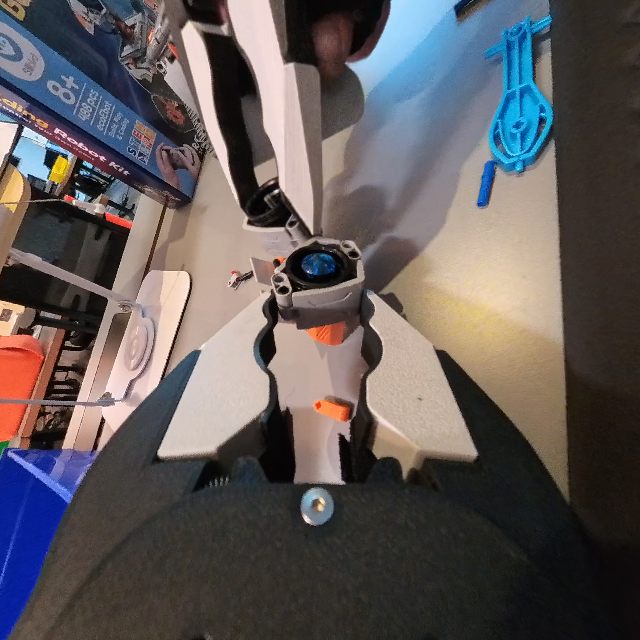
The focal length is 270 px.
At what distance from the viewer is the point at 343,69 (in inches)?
4.96

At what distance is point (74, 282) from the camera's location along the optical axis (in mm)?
334

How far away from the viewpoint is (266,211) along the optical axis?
15.4 centimetres

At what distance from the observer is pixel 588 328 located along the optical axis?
100 mm

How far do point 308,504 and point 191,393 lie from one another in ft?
0.147

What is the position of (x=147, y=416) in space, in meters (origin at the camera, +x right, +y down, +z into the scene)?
(-0.045, 0.025, 0.070)

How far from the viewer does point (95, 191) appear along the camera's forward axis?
379.5 centimetres

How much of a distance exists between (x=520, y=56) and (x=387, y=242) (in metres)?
0.114

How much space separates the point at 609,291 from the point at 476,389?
6.8 cm

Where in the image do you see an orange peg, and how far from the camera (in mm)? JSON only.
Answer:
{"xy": [332, 408], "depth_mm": 162}

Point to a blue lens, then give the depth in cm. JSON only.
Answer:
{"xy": [317, 273], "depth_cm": 12.0}

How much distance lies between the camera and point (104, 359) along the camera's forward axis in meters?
0.466

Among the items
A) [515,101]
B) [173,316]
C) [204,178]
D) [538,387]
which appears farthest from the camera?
[204,178]

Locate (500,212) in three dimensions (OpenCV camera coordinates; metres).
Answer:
(0.094, -0.056, 0.139)

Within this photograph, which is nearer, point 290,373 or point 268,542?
point 268,542

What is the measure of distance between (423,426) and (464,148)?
16.9 cm

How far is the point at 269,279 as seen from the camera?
0.549ft

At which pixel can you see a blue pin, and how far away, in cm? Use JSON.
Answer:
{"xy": [485, 183], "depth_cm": 14.2}

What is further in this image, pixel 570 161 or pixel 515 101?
pixel 515 101

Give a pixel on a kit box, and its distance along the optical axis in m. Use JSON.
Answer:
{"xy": [86, 104], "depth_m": 0.300}

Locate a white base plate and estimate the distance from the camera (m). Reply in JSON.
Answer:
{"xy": [152, 332], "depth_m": 0.353}

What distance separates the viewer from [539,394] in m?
0.113
